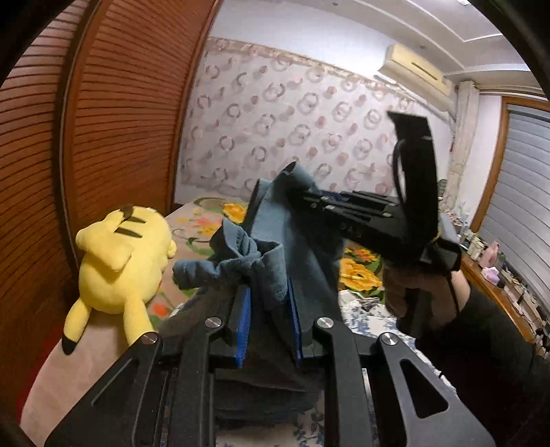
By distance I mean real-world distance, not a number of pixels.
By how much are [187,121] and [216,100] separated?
1.205 feet

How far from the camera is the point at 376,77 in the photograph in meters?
1.457

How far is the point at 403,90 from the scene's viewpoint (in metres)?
1.463

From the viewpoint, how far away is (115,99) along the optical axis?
444 mm

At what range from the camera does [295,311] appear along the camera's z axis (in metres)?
0.087

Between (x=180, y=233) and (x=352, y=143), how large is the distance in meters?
1.721

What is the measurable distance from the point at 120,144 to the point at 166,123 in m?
0.340

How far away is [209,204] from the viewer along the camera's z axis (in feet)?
4.112

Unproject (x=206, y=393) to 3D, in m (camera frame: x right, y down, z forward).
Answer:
(-0.018, 0.046, 0.046)

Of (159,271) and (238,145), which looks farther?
(238,145)

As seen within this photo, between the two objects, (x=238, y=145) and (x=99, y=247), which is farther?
(x=238, y=145)

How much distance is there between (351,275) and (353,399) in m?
1.076

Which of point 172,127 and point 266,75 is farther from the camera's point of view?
point 266,75

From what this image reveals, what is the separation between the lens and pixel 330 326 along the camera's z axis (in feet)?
0.239

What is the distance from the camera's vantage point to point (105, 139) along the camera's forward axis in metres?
0.482

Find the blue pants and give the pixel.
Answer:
(296, 241)

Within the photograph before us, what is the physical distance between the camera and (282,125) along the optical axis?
179.0cm

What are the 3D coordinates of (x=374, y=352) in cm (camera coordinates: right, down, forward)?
(3.9, 4.4, 6.2)
